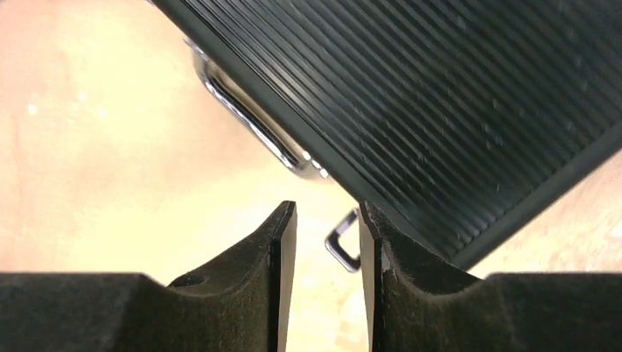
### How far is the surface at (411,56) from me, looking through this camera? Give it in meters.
0.170

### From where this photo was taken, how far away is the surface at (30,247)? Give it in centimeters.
36.8

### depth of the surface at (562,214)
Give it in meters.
0.224

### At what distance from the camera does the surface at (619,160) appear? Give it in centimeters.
20.8

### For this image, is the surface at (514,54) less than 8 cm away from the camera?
no

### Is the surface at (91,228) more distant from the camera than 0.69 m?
no

